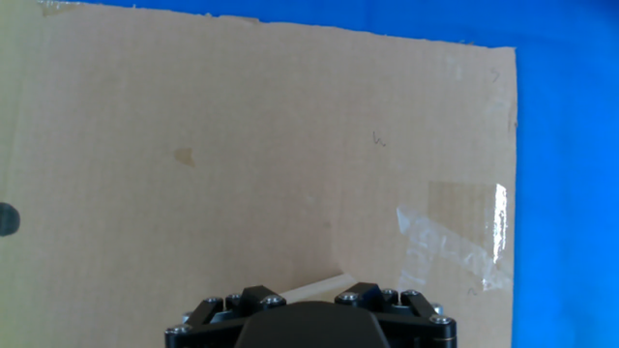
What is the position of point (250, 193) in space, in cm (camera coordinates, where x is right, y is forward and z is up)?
(-4.4, 30.6, -1.0)

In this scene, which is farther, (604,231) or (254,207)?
(604,231)

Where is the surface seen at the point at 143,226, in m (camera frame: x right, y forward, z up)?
(-0.115, 0.297, -0.031)

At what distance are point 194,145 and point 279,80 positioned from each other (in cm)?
7.6

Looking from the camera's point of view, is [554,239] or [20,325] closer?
[20,325]

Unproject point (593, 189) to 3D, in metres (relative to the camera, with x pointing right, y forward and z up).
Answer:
(0.214, 0.334, -0.007)

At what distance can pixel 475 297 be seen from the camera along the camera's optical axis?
0.312m

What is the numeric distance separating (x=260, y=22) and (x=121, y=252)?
0.623 ft

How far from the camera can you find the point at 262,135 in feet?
1.022

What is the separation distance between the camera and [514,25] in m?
0.343

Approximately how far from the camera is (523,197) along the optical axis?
12.91 inches

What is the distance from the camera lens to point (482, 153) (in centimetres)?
32.6

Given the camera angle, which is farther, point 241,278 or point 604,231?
point 604,231

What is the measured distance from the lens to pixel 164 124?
0.306m

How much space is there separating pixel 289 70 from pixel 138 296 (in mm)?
188

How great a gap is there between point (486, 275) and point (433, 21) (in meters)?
0.194

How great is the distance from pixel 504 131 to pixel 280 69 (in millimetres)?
174

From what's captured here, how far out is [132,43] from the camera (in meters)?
0.312

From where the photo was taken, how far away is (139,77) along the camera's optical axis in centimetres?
30.9

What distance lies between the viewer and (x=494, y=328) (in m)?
0.311

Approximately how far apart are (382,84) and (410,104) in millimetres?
26
